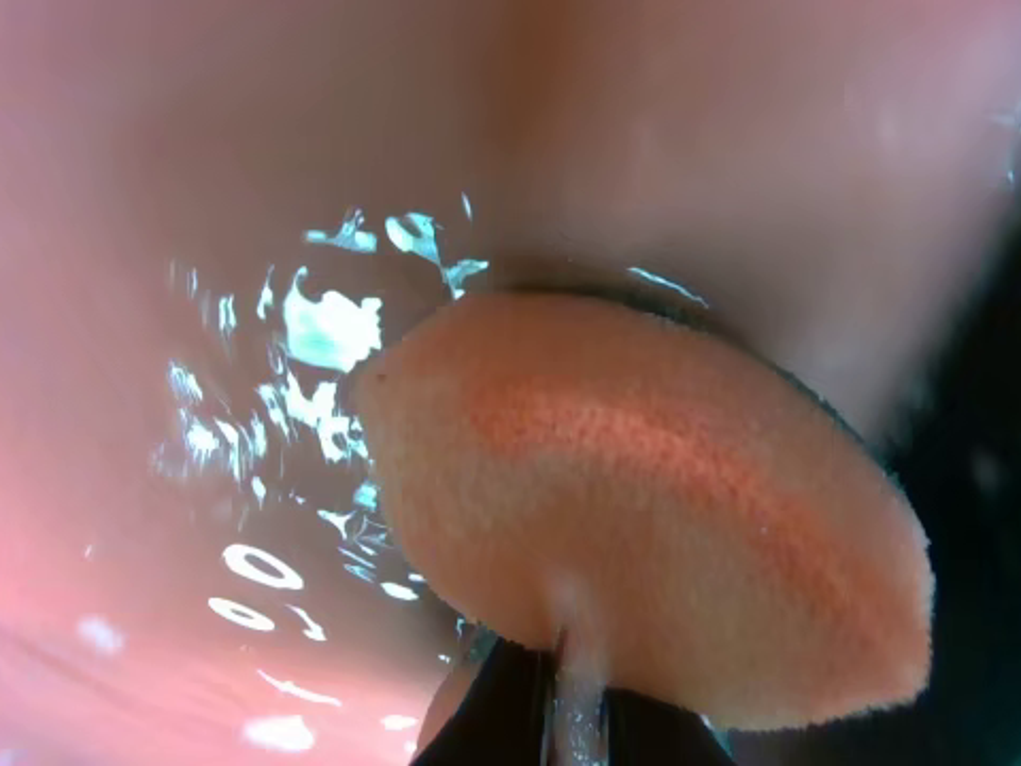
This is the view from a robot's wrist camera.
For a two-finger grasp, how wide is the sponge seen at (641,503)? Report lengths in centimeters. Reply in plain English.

Close to 3.5 cm.

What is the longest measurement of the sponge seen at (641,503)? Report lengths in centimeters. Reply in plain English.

About 6.7 cm, I think.

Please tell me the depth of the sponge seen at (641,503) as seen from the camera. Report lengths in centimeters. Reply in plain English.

The camera is 6.7 cm from the sponge seen at (641,503).

